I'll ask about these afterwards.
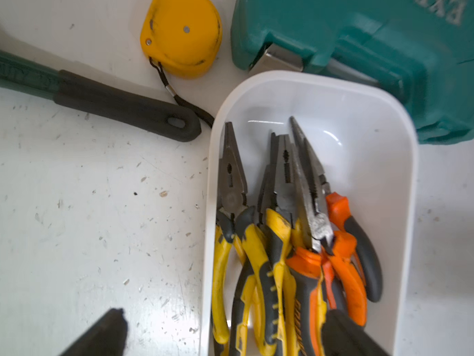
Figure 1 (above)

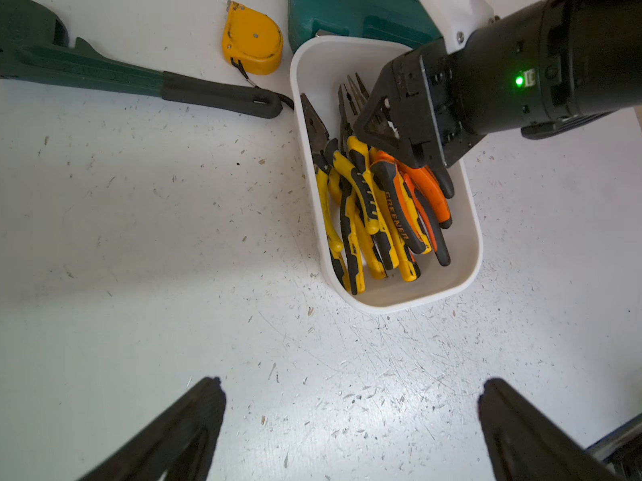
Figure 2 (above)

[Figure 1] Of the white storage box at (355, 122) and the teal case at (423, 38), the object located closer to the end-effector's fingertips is the white storage box.
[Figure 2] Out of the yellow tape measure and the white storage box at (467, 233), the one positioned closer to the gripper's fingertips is the white storage box.
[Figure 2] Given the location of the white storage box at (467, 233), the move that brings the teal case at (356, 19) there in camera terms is 11.4 centimeters to the right, 21.2 centimeters down and 0.6 centimeters back.
